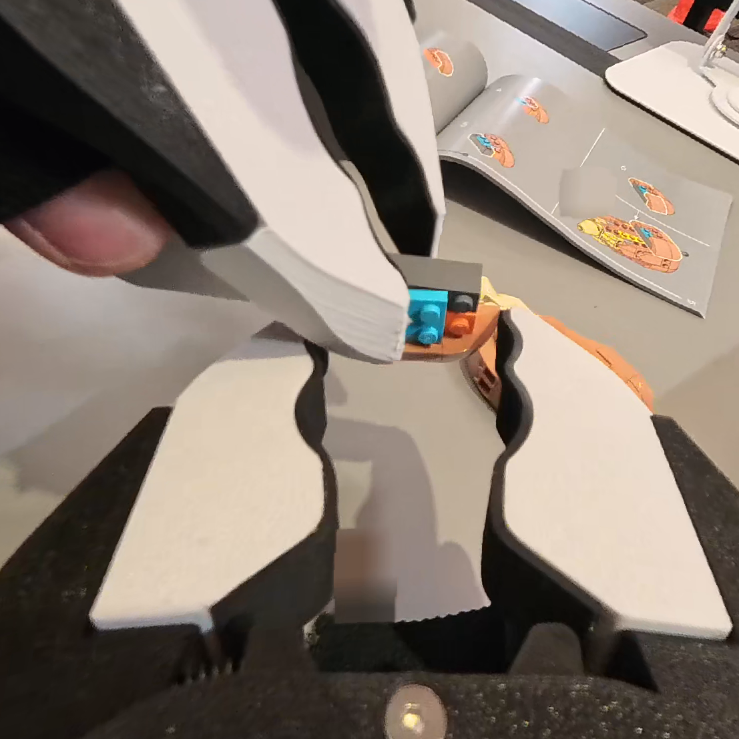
Operator: Estimate the camera's range to the point at <599, 617>. I need it in inches. Number only.
Robot: 2.5
Operator: The point at <11, 561> vs the point at <215, 392>: is the first one nearer the camera? Answer yes or no.
Robot: Yes
Operator: distance from camera to the point at <238, 653>? I need it in inches. Number only.
Robot: 2.8
